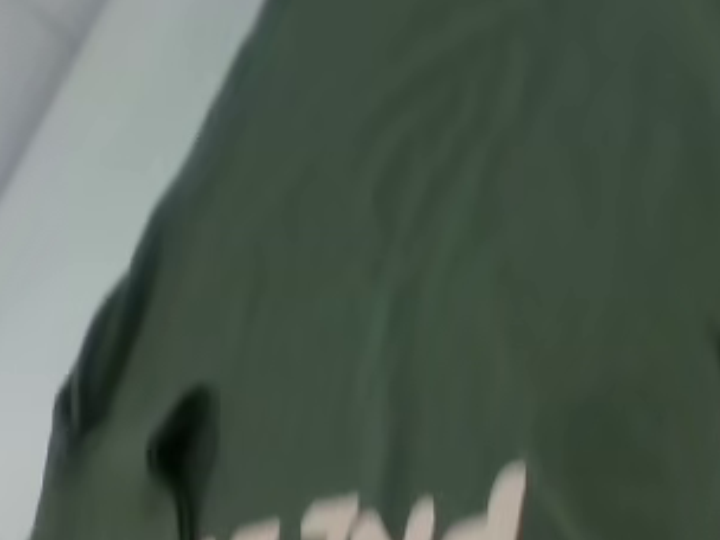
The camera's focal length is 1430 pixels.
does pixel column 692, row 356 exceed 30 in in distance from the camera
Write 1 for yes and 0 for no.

0

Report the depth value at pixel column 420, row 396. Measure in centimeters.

46.9 cm

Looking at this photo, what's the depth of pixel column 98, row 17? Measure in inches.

47.8 in

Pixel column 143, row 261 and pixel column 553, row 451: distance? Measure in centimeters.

37.7 cm

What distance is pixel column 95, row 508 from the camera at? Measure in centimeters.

61.4 cm

